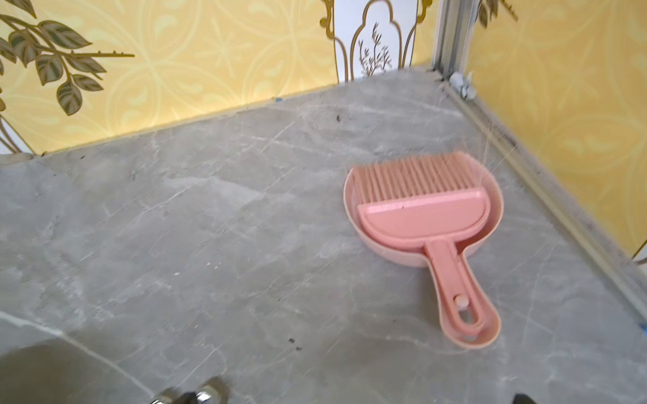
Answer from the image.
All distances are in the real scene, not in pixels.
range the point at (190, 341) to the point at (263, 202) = 14.6 centimetres
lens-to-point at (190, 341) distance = 26.1 centimetres
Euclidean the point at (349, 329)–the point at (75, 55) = 43.9 centimetres
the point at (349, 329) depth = 25.0 centimetres
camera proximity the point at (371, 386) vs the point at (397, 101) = The point at (371, 386)
